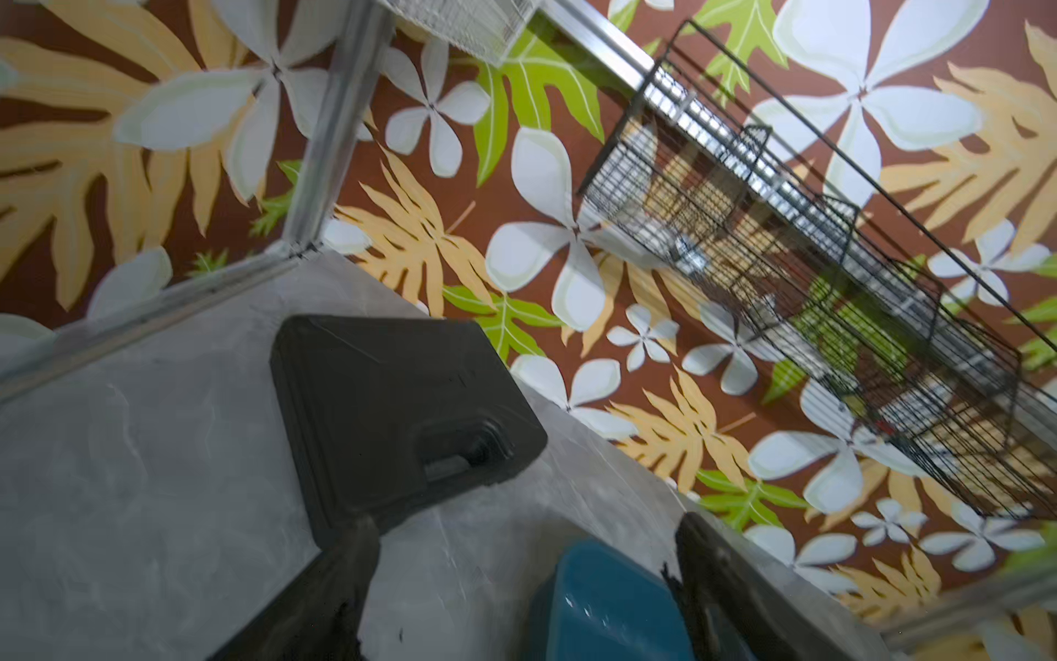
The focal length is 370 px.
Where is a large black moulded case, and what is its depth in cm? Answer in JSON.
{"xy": [390, 412], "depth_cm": 31.5}
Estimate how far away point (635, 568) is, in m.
0.342
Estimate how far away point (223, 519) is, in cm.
25.8
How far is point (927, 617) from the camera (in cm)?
65.1
